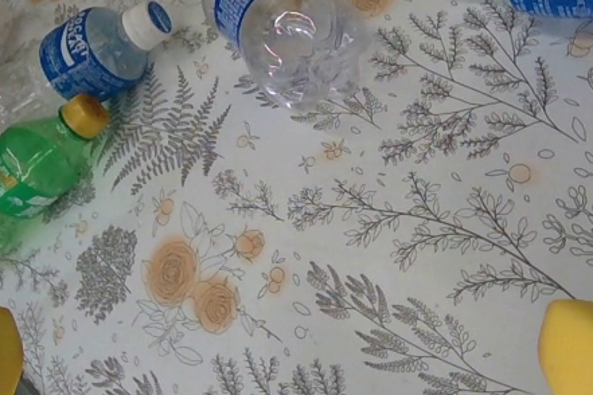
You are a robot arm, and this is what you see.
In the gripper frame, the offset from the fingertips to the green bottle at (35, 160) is 0.162 meters left, 0.098 meters down and 0.245 meters forward.
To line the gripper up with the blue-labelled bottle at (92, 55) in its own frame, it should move 0.123 meters left and 0.034 meters down.
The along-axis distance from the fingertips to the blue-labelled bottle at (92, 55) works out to 0.277 meters.
